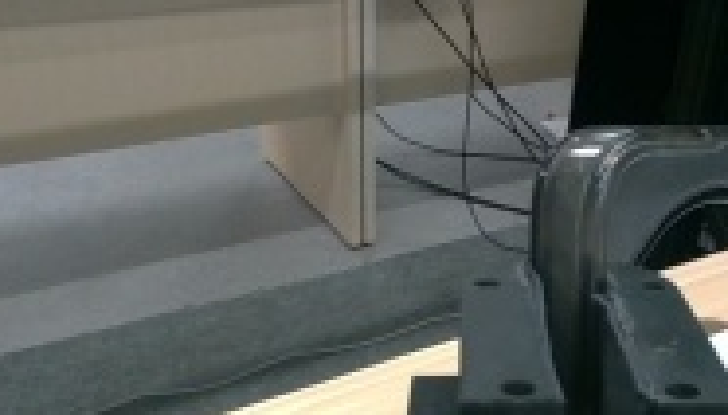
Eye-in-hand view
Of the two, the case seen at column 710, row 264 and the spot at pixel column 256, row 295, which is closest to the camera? The case seen at column 710, row 264
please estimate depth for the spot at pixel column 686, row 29 Approximately 1.47 m
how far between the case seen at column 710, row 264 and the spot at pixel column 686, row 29 Approximately 0.96 m
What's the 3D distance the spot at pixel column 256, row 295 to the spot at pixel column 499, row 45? Approximately 0.75 m
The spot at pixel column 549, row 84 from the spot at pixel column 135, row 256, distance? Approximately 1.04 m
